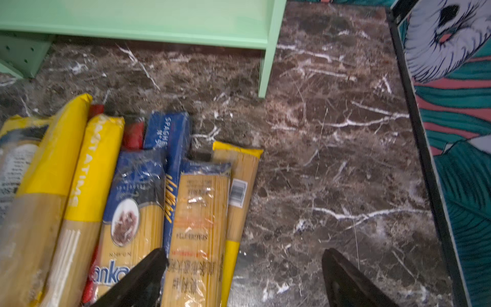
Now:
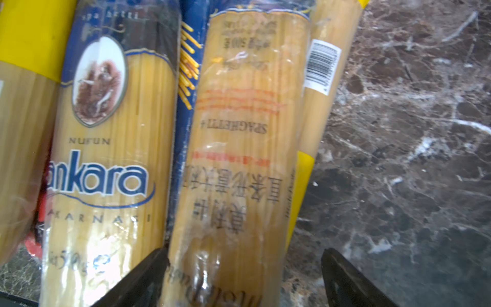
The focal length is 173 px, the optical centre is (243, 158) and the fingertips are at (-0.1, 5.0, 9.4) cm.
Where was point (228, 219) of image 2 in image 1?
[189, 287]
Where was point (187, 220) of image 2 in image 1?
[169, 290]
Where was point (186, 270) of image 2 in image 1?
out of view
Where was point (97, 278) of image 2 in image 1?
out of view
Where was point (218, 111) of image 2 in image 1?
[184, 229]
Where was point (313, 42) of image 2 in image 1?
[233, 180]
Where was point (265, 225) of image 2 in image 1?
[207, 288]
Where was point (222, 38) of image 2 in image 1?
[186, 188]
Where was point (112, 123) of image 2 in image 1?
[132, 243]
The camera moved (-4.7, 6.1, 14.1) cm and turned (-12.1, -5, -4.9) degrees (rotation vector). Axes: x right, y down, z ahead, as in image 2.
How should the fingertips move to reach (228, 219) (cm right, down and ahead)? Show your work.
Same point in image 1: (189, 287)
Lens distortion: small
Corrected for the turn = (189, 287) rotated by (12.1, 5, 4.9) degrees = (203, 232)
Parallax in x = 203 - 228 = -25 px
Pixels from centre = 203 - 243 = -40 px
Depth = (focal length × move right - pixels from centre × move ahead) / parallax = (173 × (-4.7) - (-40) × 14.1) / (-25) = (-813.1 - (-564)) / (-25) = -249.1 / (-25) = 10.0 cm
Right of the camera ≈ -0.9 cm
Down from the camera ≈ 3.3 cm
From the fingertips = (right, down, depth) - fingertips = (-0.9, 3.3, 10.0) - (-0.1, 5.0, 9.4) = (-0.8, -1.7, 0.6) cm
Between the fingers? maybe
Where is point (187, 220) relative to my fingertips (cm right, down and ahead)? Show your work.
Same point in image 1: (169, 290)
Lens distortion: small, but non-square pixels can throw off triangulation
Estimated depth ≈ 10.5 cm
Right of the camera ≈ -3.4 cm
Down from the camera ≈ 3.5 cm
From the fingertips = (right, down, depth) - fingertips = (-3.4, 3.5, 10.5) - (-0.1, 5.0, 9.4) = (-3.3, -1.5, 1.1) cm
Between the fingers? no
